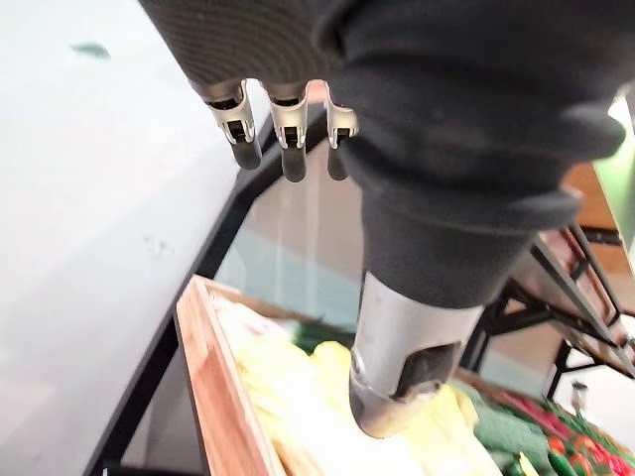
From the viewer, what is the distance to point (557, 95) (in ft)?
0.150

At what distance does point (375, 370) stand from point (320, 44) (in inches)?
3.16

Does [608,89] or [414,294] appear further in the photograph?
[414,294]

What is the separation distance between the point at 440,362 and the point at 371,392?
0.077ft

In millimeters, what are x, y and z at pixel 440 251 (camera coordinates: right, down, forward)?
(23, 1, 62)

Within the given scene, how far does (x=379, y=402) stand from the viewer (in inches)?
3.55

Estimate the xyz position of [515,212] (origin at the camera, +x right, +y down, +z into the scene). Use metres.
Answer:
(0.034, -0.006, 0.054)

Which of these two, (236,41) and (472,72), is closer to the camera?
(472,72)

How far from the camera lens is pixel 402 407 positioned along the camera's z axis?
0.089 metres

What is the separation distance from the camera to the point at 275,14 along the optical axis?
0.061 m

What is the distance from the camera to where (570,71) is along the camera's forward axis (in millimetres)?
43

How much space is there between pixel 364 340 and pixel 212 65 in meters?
0.086

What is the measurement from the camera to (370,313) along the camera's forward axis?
0.261 feet

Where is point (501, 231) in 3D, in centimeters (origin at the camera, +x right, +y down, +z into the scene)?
(3.3, -0.3, 5.6)

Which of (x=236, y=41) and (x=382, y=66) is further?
(x=236, y=41)

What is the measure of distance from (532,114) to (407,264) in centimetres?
3.4

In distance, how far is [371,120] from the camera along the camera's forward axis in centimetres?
5.7

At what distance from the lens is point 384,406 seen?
3.54 inches

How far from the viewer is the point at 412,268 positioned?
0.219ft

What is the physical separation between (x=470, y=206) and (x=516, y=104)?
0.017 m
